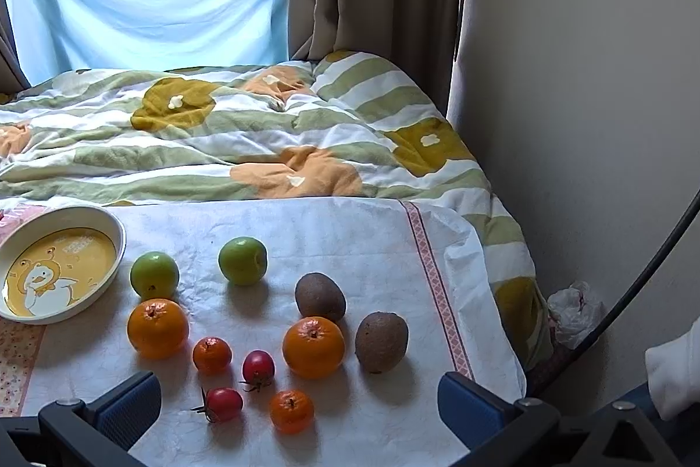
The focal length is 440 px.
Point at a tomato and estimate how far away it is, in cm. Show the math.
Position in the image: (290, 407)
Endpoints: (270, 411), (314, 411)
Apparent size = 314 - 270 = 44 px
True size ≈ 3.8 cm
Depth = focal length × true size / apparent size = 440 × 3.8 / 44 = 38.0 cm
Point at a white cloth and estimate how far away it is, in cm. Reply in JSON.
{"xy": [378, 436], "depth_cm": 36.7}
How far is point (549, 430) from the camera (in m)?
0.073
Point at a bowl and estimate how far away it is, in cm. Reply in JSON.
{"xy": [58, 263], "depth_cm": 50.1}
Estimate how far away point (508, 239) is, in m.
0.765
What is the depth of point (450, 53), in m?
1.357
